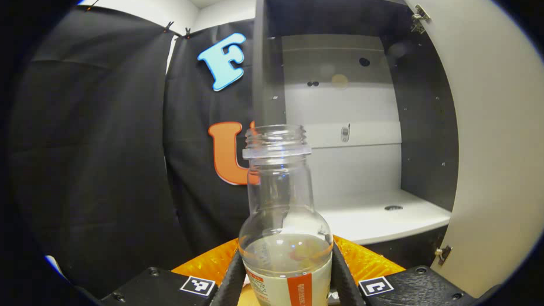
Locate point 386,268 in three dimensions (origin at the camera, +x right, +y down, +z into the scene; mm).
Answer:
(66, 79, 76)

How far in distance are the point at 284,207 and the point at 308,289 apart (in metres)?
0.063

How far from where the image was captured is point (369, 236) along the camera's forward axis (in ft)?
0.779

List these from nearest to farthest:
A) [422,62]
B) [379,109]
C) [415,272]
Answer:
1. [415,272]
2. [422,62]
3. [379,109]

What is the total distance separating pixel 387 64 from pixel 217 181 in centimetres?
81.3

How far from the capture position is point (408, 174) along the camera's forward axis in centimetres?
41.6

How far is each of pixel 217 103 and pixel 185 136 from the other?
22.2cm

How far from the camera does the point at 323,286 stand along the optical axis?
3.50 inches

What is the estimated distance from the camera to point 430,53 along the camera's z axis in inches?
9.10

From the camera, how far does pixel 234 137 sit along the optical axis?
2.434 ft

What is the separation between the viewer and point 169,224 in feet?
2.377

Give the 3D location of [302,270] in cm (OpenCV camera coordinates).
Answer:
(1.5, 7.3, 8.3)

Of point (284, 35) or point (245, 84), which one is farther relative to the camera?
point (245, 84)

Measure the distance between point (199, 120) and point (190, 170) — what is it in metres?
0.252

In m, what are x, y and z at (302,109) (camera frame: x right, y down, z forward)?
(0.084, -0.141, 0.515)

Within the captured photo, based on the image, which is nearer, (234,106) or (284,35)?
(284,35)

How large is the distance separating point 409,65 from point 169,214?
1.088 metres

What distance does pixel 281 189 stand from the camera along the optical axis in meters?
0.098

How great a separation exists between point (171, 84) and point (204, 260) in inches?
37.81

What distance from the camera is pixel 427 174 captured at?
32.7 centimetres

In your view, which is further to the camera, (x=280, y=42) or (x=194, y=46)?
(x=194, y=46)

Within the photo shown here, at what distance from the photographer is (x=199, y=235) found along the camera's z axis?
81.0cm

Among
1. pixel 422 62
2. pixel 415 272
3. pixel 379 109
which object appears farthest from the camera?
pixel 379 109
